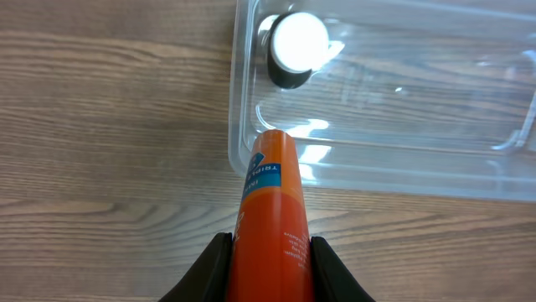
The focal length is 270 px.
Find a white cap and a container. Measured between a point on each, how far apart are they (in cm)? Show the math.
White cap: at (300, 40), depth ≈ 14.4 cm
Container: at (406, 118), depth ≈ 27.9 cm
Gap in the image plane ≈ 12.8 cm
Depth gap = 27.9 - 14.4 = 13.5 cm
Straight-line distance = √(gap in the image plane² + depth gap²) = √(12.8² + 13.5²) = 18.6 cm
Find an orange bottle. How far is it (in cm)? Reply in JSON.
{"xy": [270, 277], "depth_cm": 7.0}
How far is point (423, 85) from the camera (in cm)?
27.1
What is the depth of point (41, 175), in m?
0.269
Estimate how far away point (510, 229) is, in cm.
32.7
